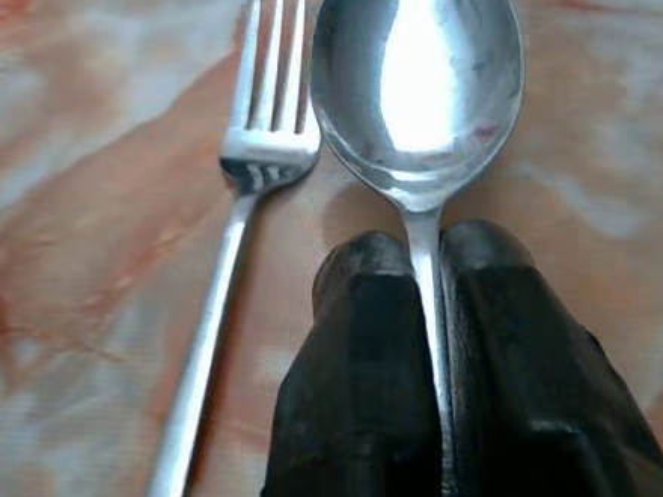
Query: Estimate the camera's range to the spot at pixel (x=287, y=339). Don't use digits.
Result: five inches
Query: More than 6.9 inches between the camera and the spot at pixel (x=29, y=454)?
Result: nope
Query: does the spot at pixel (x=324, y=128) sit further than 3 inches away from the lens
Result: yep
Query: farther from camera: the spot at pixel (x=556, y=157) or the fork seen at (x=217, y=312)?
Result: the spot at pixel (x=556, y=157)
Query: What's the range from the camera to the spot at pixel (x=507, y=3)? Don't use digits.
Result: five inches
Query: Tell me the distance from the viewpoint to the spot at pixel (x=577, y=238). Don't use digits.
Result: five inches
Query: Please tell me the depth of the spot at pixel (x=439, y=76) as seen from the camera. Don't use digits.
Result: five inches
